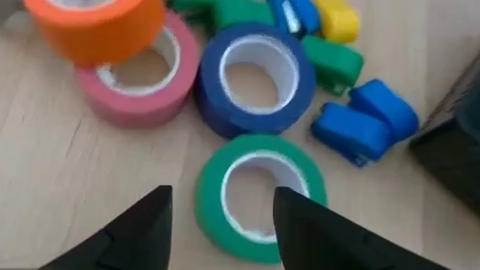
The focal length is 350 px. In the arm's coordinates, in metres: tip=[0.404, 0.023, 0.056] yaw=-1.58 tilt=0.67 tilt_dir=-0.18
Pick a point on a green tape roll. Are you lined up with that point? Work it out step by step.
Green tape roll: pixel (266, 151)
Where the gripper would land if lowered straight down: (204, 217)
Offset right in the picture ≈ 0.030 m
Offset up in the picture ≈ 0.031 m
Picture right, in the arm's axes = (cos(yaw), sin(yaw)) = (cos(-1.58), sin(-1.58)) = (-0.009, -1.000)
Picture up, in the arm's axes = (-sin(yaw), cos(yaw)) = (1.000, -0.009)
Move = offset right * picture right + offset up * picture up = 0.030 * (-0.009, -1.000) + 0.031 * (1.000, -0.009) = (0.031, -0.030) m
Goal = tip + move = (0.404, 0.023) + (0.031, -0.030) = (0.435, -0.007) m
Length of the move = sqrt(0.031^2 + (-0.030)^2) = 0.043 m
Lined up (within 0.02 m)? 0.043 >= 0.02, so no
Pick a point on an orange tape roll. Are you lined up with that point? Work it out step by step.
Orange tape roll: pixel (93, 32)
Where the gripper would land if lowered straight down: (204, 217)
Offset right in the picture ≈ -0.051 m
Offset up in the picture ≈ 0.072 m
Picture right, in the arm's axes = (cos(yaw), sin(yaw)) = (cos(-1.58), sin(-1.58)) = (-0.009, -1.000)
Picture up, in the arm's axes = (-sin(yaw), cos(yaw)) = (1.000, -0.009)
Move = offset right * picture right + offset up * picture up = -0.051 * (-0.009, -1.000) + 0.072 * (1.000, -0.009) = (0.072, 0.050) m
Goal = tip + move = (0.404, 0.023) + (0.072, 0.050) = (0.476, 0.073) m
Length of the move = sqrt(0.072^2 + 0.050^2) = 0.088 m
Lined up (within 0.02 m)? 0.088 >= 0.02, so no
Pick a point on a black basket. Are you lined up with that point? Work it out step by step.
Black basket: pixel (474, 144)
Where the gripper would land if lowered straight down: (204, 217)
Offset right in the picture ≈ 0.121 m
Offset up in the picture ≈ 0.032 m
Picture right, in the arm's axes = (cos(yaw), sin(yaw)) = (cos(-1.58), sin(-1.58)) = (-0.009, -1.000)
Picture up, in the arm's axes = (-sin(yaw), cos(yaw)) = (1.000, -0.009)
Move = offset right * picture right + offset up * picture up = 0.121 * (-0.009, -1.000) + 0.032 * (1.000, -0.009) = (0.031, -0.121) m
Goal = tip + move = (0.404, 0.023) + (0.031, -0.121) = (0.435, -0.098) m
Length of the move = sqrt(0.031^2 + (-0.121)^2) = 0.125 m
Lined up (within 0.02 m)? 0.125 >= 0.02, so no
